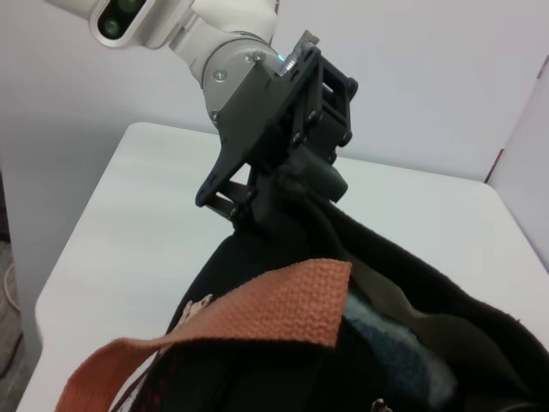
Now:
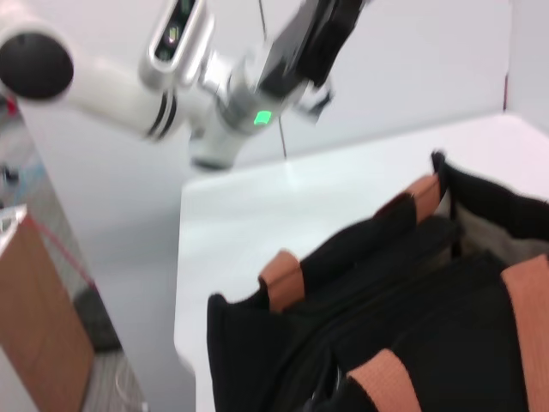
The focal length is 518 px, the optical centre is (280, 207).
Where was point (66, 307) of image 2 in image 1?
out of view
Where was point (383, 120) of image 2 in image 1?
[367, 142]
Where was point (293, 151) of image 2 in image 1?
hidden
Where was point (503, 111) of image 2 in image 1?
[484, 182]
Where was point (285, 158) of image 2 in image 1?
hidden
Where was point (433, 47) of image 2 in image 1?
[447, 90]
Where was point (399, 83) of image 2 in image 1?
[398, 112]
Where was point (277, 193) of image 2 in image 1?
hidden
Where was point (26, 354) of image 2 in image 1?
out of view
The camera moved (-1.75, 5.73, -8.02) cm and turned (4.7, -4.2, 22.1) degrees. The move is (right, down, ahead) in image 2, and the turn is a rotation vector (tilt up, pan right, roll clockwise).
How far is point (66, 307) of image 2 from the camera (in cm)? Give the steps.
Same point in image 1: out of view, so can't triangulate
Estimated depth ≈ 146.7 cm
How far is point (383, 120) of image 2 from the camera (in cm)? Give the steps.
Same point in image 1: (367, 142)
Lens distortion: small
With the camera's turn undone = (367, 142) rotated by (-4.7, 4.2, -22.1) degrees = (382, 148)
Parallax in y = 148 - 120 = 28 px
Pixels from centre = 148 - 207 = -59 px
Depth = (focal length * move down - pixels from centre * move ahead) / parallax = (518 * 5.73 - (-59) * (-8.02)) / 28 = (2968.14 - 473.18) / 28 = 2494.96 / 28 = 89.1 cm
